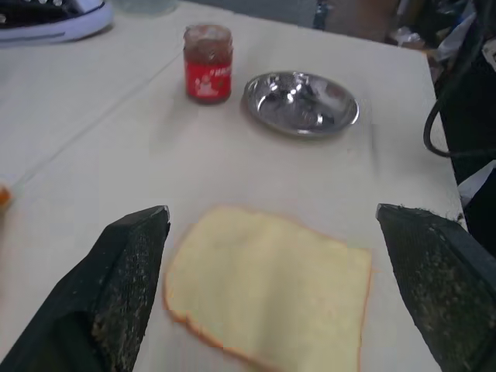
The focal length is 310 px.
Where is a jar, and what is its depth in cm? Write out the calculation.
Location: (207, 42)
Edge pixels: (208, 25), (208, 103)
Size in the image = 103 - 25 = 78 px
Physical size ≈ 8.7 cm
Distance = focal length × physical size / size in the image = 310 × 8.7 / 78 = 34.6 cm
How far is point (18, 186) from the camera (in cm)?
26.5
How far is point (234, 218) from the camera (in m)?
0.25
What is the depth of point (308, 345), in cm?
18.6
